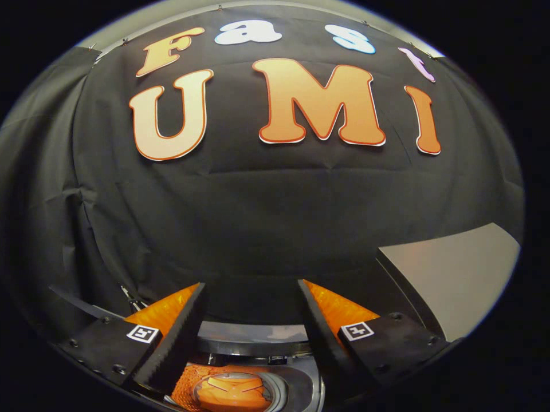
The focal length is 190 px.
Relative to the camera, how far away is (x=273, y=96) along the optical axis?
17.26 inches

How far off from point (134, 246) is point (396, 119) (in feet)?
3.728

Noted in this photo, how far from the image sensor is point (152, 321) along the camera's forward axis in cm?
6.9

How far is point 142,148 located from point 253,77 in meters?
0.438

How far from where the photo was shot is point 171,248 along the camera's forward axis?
0.596 m

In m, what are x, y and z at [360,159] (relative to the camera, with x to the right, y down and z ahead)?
(0.252, -0.154, 0.494)

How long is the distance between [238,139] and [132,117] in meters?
0.428

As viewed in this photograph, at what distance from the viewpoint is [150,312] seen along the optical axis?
7.9cm

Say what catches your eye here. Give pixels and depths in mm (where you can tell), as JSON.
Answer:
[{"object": "flat grey panel", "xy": [454, 274]}, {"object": "black cloth booth wall", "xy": [248, 217], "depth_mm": 544}, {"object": "washing machine", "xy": [254, 335]}]

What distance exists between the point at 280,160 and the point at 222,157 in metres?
0.162

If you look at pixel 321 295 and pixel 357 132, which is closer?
pixel 321 295

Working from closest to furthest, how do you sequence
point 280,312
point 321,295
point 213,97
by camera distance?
point 321,295 → point 213,97 → point 280,312

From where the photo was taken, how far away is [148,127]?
0.462 meters

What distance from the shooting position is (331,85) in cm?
42.3

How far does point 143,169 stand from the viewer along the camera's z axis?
1.694 ft

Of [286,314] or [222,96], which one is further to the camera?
[286,314]

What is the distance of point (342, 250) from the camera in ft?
1.871

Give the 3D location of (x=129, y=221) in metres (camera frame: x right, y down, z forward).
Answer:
(-0.578, 0.064, 0.584)
